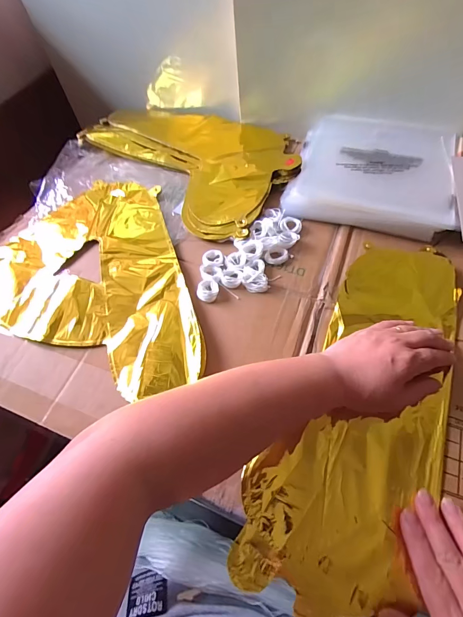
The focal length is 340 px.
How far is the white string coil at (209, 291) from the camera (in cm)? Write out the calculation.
Edge pixels: (207, 279), (207, 303)
Physical size ≈ 2.9 cm
Size in pixels = 303 - 279 = 24 px
Depth = focal length * physical size / size in pixels = 340 * 2.9 / 24 = 41.1 cm
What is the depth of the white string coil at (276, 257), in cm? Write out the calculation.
Edge pixels: (264, 259), (289, 255)
Physical size ≈ 3.4 cm
Size in pixels = sqrt((289 - 264)^2 + (259 - 255)^2) = 25 px
Depth = focal length * physical size / size in pixels = 340 * 3.4 / 25 = 46.2 cm
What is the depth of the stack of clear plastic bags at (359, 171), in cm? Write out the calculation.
Edge pixels: (280, 197), (459, 229)
Physical size ≈ 27.2 cm
Size in pixels = sqrt((459 - 280)^2 + (229 - 197)^2) = 182 px
Depth = focal length * physical size / size in pixels = 340 * 27.2 / 182 = 50.8 cm
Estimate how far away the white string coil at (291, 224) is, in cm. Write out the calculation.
Edge pixels: (279, 222), (301, 228)
Physical size ≈ 3.2 cm
Size in pixels = sqrt((301 - 279)^2 + (228 - 222)^2) = 23 px
Depth = focal length * physical size / size in pixels = 340 * 3.2 / 23 = 47.3 cm
